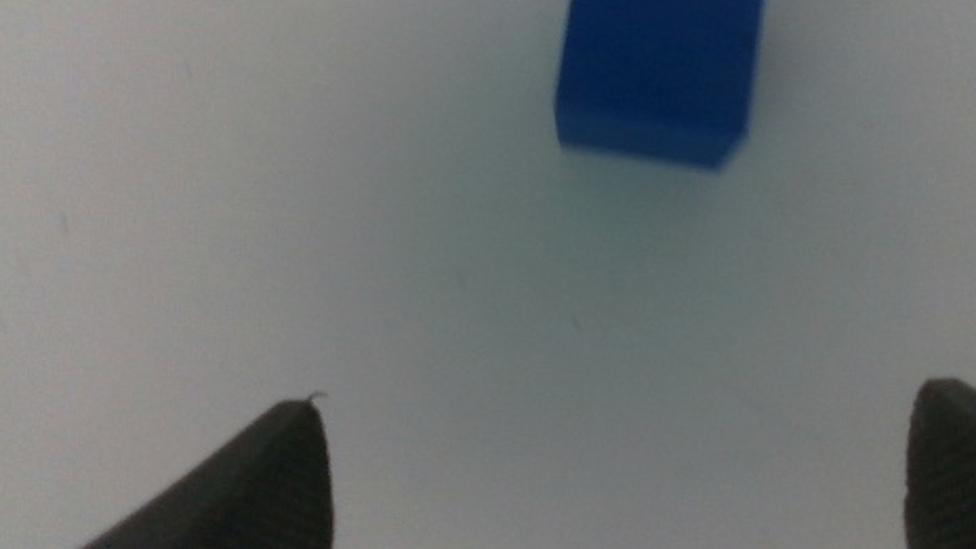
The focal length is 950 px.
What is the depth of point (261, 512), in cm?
9.8
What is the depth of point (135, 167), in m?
0.280
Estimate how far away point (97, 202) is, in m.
0.279
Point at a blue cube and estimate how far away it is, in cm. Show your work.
Location: (661, 41)
Endpoints: (564, 31), (755, 59)
Size in pixels = sqrt((755 - 564)^2 + (59 - 31)^2) = 193 px
Physical size: about 4.8 cm
Depth = focal length * physical size / size in pixels = 950 * 4.8 / 193 = 23.6 cm
